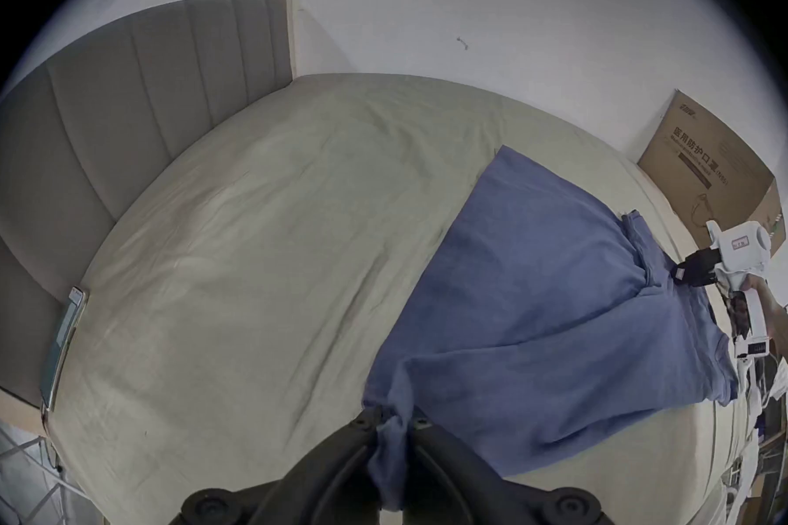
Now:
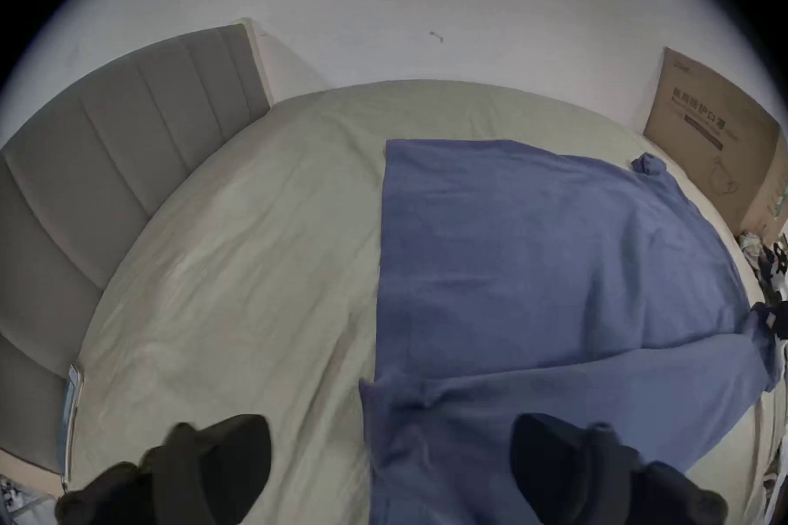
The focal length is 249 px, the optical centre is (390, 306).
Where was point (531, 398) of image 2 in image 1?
[515, 319]
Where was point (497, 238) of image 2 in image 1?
[494, 215]
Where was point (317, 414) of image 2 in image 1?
[357, 310]
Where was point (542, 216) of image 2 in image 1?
[529, 207]
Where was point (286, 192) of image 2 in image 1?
[325, 154]
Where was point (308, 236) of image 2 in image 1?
[348, 188]
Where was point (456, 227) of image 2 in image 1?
[465, 202]
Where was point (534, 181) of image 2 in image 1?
[526, 182]
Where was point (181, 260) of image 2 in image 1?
[217, 193]
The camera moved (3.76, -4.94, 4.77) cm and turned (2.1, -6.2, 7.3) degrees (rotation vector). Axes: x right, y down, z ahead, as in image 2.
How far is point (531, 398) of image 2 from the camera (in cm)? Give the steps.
Match in image 1: (515, 319)
Lens distortion: too large to triangulate
Depth by eye ≈ 12.1 cm
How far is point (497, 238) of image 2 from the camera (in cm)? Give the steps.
Match in image 1: (494, 215)
Lens distortion: too large to triangulate
Depth by eye ≈ 18.1 cm
